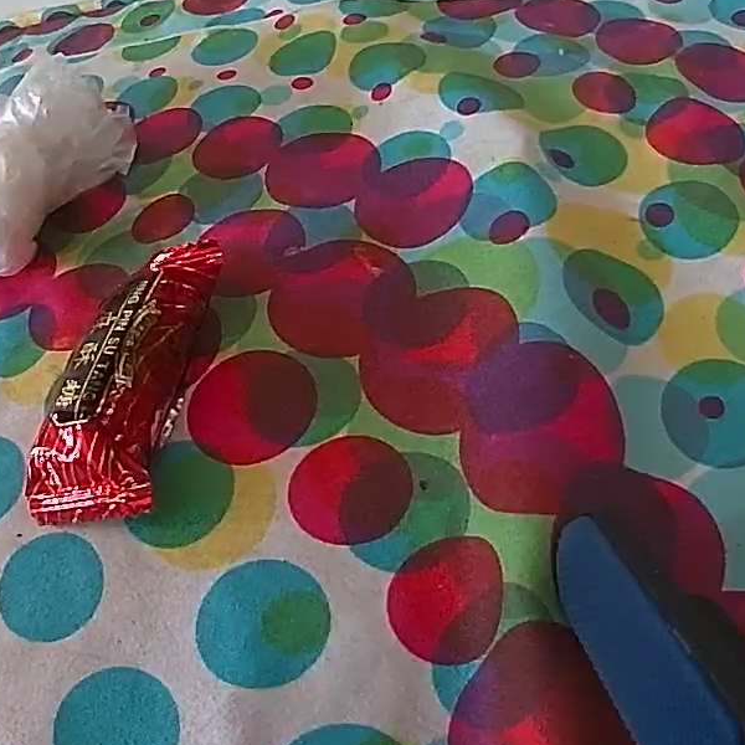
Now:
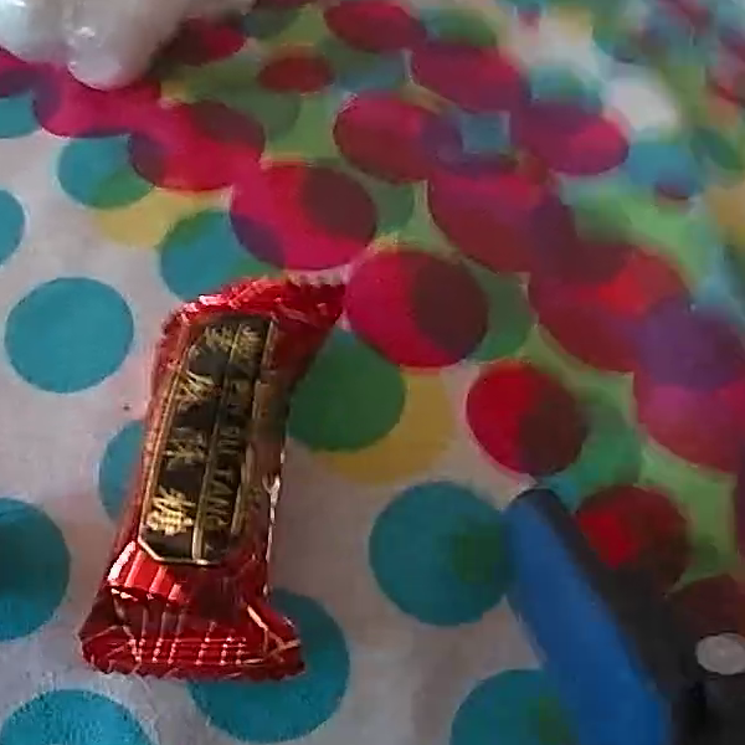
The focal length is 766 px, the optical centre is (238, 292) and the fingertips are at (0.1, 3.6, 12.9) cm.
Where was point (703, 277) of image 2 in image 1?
[533, 307]
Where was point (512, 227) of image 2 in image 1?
[347, 310]
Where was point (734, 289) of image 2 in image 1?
[581, 307]
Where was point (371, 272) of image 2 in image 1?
[212, 382]
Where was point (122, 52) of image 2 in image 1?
[2, 246]
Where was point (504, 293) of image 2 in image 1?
[334, 376]
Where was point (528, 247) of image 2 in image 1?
[361, 326]
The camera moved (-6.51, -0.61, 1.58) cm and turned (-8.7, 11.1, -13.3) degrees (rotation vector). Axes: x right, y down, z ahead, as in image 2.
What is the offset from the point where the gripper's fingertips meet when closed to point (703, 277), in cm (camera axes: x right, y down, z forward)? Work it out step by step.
Match in image 1: (533, 307)
Lens distortion: too large to triangulate
Depth by eye ≈ 13.8 cm
Right of the camera ≈ 9.6 cm
Down from the camera ≈ -0.3 cm
From the fingertips = (right, down, depth) − fingertips = (9.6, -0.3, 13.8) − (0.1, 3.6, 12.9) = (9.5, -3.9, 0.9) cm
Between the fingers? no
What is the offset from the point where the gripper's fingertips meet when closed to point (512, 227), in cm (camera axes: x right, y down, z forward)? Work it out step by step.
Match in image 1: (347, 310)
Lens distortion: small
With the camera's turn undone = (347, 310) rotated by (8.7, -11.1, 13.3) degrees = (206, 202)
Parallax in x = 206 − 512 = -306 px
Pixels from centre = 206 − 238 = -32 px
Depth = (focal length × move right − pixels from centre × move ahead) / parallax = (766 × (-6.51) − (-32) × 1.58) / (-306) = (-4986.66 − (-50.56)) / (-306) = -4936.1 / (-306) = 16.1 cm
Right of the camera ≈ 6.0 cm
Down from the camera ≈ -1.4 cm
From the fingertips = (right, down, depth) − fingertips = (6.0, -1.4, 16.1) − (0.1, 3.6, 12.9) = (5.9, -5.0, 3.2) cm
Between the fingers? no
